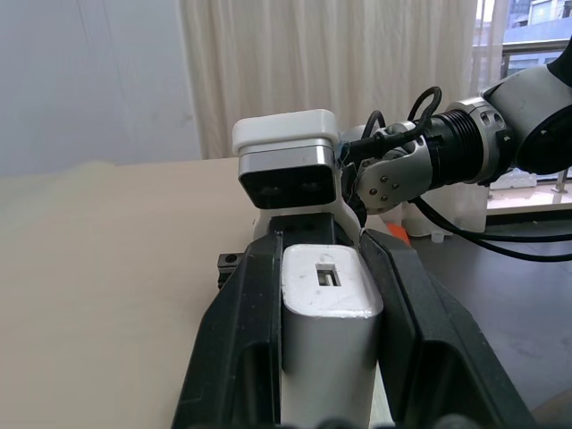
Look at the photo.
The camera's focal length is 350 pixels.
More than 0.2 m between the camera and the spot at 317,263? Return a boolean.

false

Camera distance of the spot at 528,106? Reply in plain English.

In this image, the depth of the spot at 528,106 is roughly 24.3 cm.

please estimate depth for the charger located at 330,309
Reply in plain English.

The charger located at 330,309 is at a depth of 7.5 cm.

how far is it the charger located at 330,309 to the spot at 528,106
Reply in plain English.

The vector from the charger located at 330,309 to the spot at 528,106 has a length of 25.1 cm.

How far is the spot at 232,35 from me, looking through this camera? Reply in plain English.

In camera coordinates, the spot at 232,35 has a depth of 133.2 cm.

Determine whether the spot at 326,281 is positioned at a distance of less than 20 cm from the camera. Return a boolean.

true

